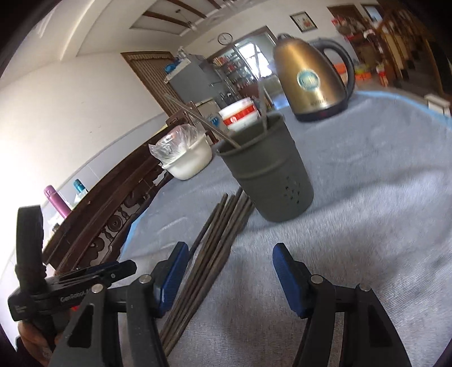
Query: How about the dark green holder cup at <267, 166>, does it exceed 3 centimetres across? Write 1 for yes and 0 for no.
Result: 1
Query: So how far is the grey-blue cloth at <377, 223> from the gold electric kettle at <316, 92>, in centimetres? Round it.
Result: 32 centimetres
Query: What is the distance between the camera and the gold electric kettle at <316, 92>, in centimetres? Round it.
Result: 30 centimetres
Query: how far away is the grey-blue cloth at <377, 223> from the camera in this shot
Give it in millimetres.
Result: 113 millimetres
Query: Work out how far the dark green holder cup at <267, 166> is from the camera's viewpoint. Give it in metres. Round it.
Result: 0.15 metres
